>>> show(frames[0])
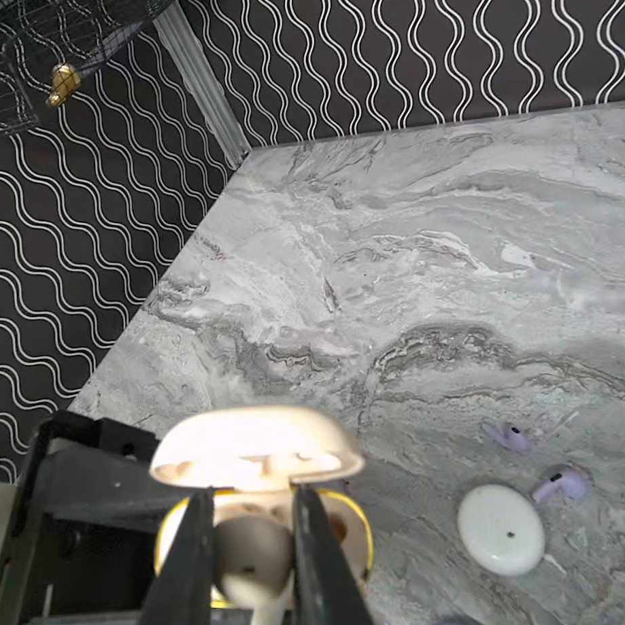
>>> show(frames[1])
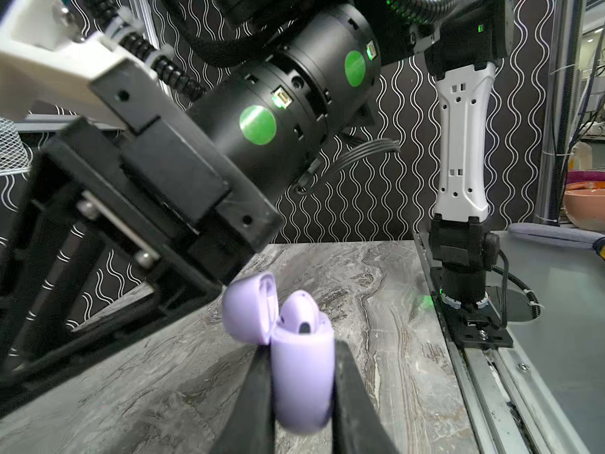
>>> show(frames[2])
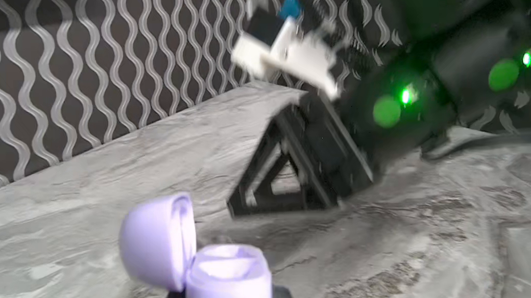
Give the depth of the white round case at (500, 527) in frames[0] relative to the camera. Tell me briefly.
The camera is 28.7 cm from the white round case at (500, 527) in frames[0].
